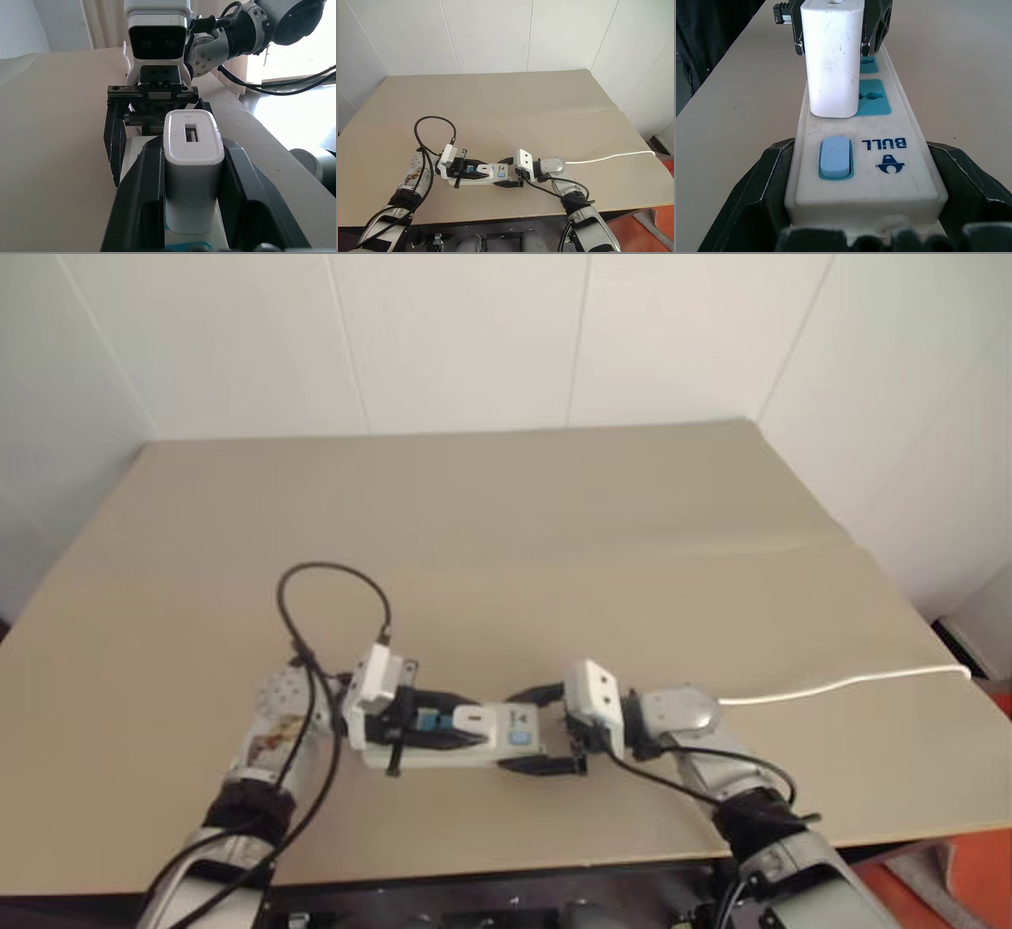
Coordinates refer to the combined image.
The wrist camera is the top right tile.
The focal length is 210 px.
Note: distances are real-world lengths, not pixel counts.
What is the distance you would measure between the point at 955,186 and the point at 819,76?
0.209ft

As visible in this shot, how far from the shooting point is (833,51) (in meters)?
0.08

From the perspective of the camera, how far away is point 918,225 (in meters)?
0.07

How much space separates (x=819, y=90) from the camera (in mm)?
88

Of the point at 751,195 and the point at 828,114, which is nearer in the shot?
the point at 751,195

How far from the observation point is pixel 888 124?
9.2 cm

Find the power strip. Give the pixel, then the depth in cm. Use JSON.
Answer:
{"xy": [886, 157], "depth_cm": 7.9}

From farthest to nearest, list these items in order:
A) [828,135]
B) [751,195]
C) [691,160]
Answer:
[691,160]
[828,135]
[751,195]

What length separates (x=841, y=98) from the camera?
0.294 feet

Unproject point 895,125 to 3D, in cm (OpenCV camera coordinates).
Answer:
(2.4, 0.0, 9.1)

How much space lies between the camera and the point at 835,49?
7.9 centimetres

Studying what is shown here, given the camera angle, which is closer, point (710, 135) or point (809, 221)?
point (809, 221)

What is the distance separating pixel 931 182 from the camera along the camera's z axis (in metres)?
0.07

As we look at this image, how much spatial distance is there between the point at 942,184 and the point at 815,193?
0.04m

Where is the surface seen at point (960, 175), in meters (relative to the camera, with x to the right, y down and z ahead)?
(0.038, 0.016, 0.066)

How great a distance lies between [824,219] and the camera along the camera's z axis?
72 mm

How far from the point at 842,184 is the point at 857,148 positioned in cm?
1.7

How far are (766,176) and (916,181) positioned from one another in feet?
0.17
